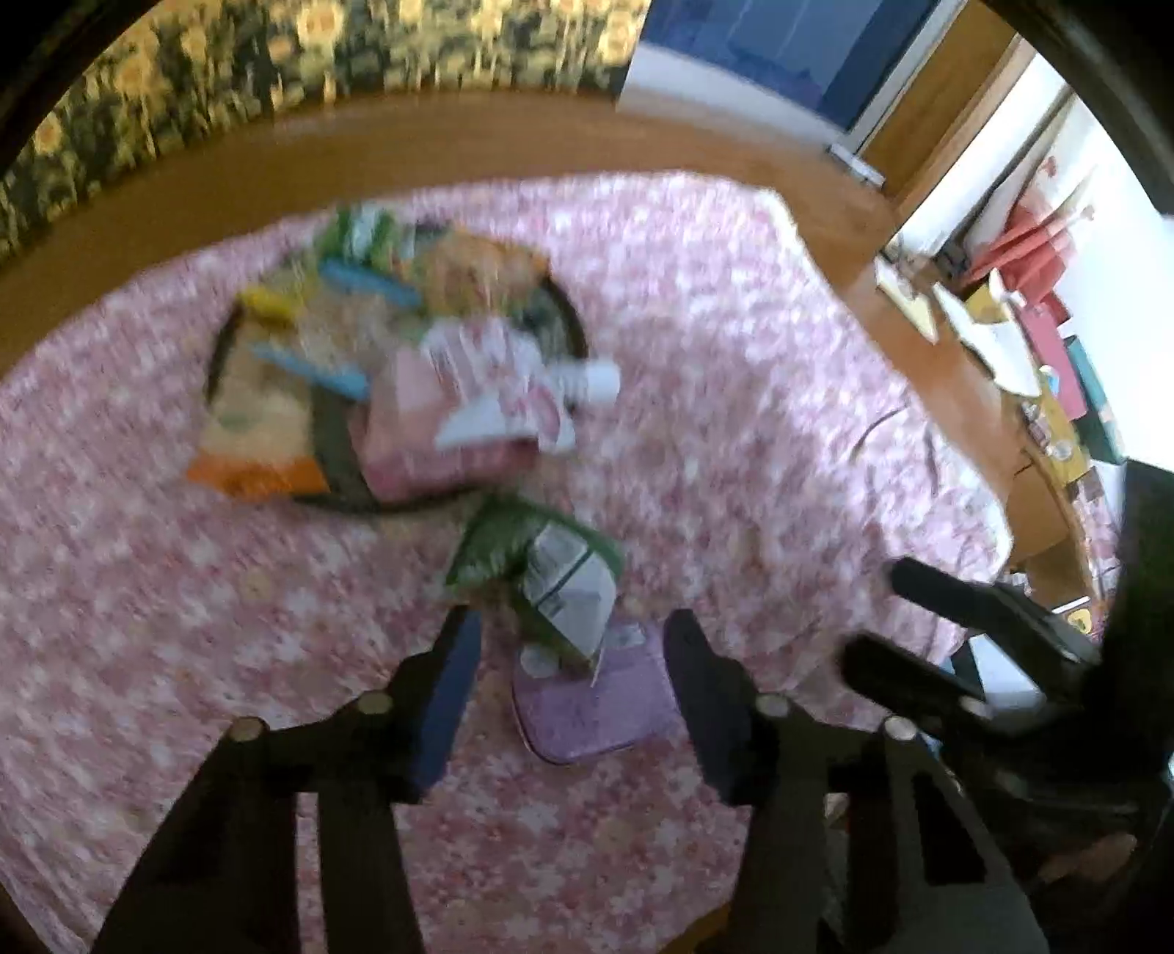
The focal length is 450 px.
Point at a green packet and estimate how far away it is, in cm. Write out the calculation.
Location: (560, 568)
Edges: (463, 536), (612, 609)
Size in the image = sqrt((612 - 463)^2 + (609 - 536)^2) = 166 px
Actual size ≈ 5.3 cm
Depth = focal length * actual size / size in the image = 450 * 5.3 / 166 = 14.4 cm
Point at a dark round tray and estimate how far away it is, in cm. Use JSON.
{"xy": [336, 455], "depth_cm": 14.1}
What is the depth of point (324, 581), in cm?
14.0
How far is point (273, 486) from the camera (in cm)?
12.0
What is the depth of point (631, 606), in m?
0.17
